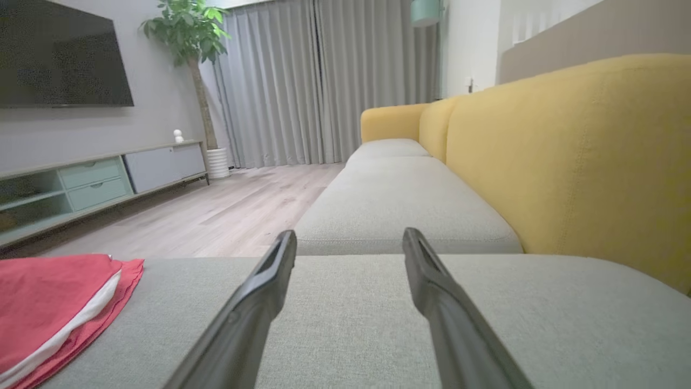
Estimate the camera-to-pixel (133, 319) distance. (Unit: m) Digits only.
0.32
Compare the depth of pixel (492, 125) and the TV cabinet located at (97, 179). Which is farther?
TV cabinet located at (97, 179)
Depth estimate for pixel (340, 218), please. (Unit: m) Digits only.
0.68
